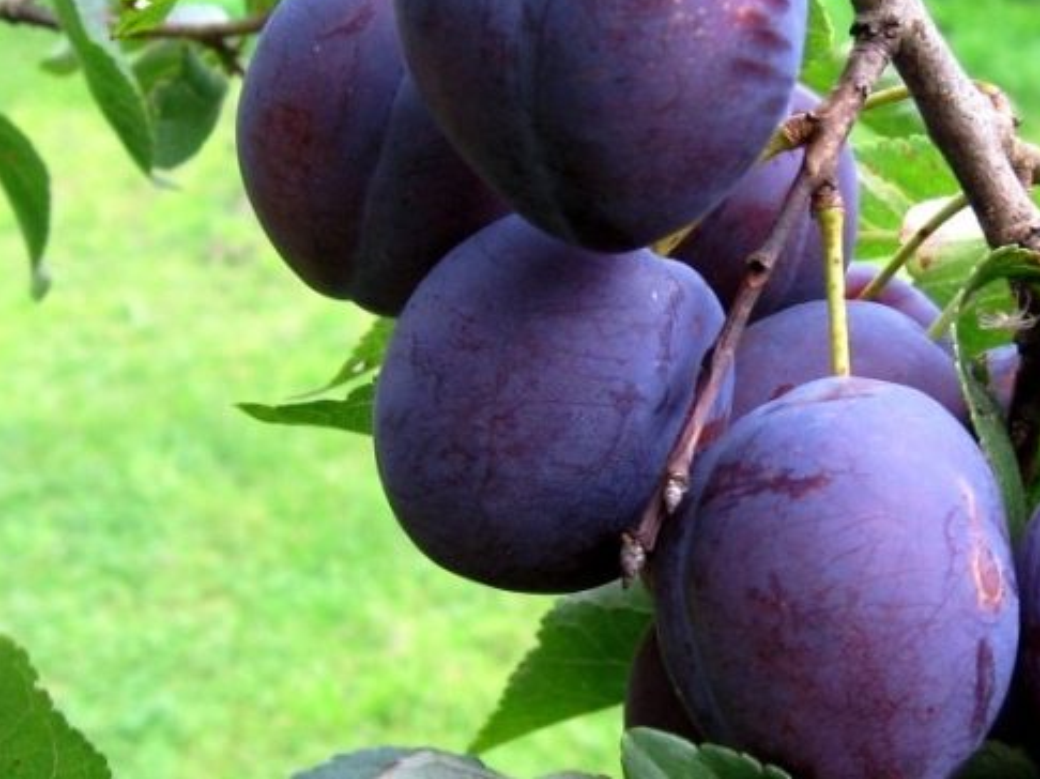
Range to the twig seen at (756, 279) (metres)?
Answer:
0.340 m.
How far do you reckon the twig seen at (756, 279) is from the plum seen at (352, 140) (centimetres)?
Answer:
5.7 cm.
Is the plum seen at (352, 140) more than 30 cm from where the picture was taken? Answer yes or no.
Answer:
Yes.
